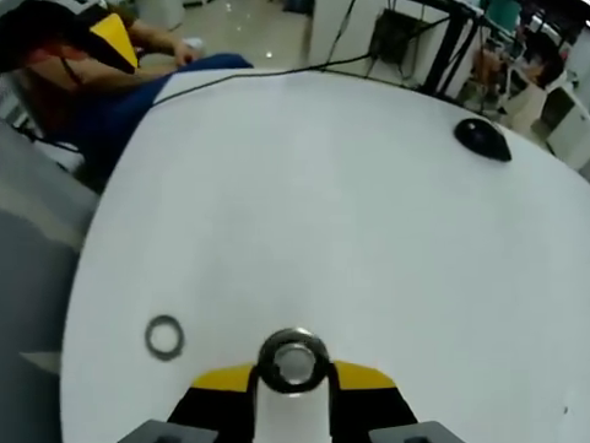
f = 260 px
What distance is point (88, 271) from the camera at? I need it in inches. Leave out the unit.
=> 7.2
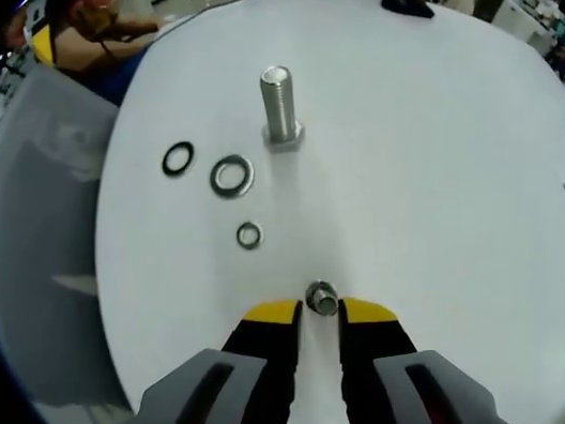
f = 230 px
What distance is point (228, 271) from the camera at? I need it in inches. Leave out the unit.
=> 5.9
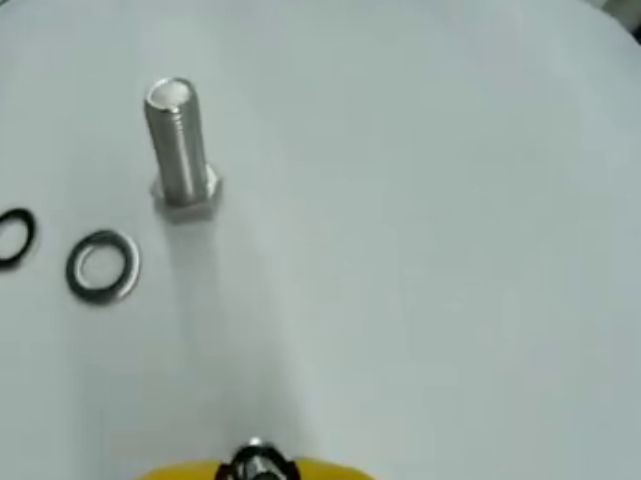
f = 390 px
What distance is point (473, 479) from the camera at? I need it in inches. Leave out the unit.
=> 5.5
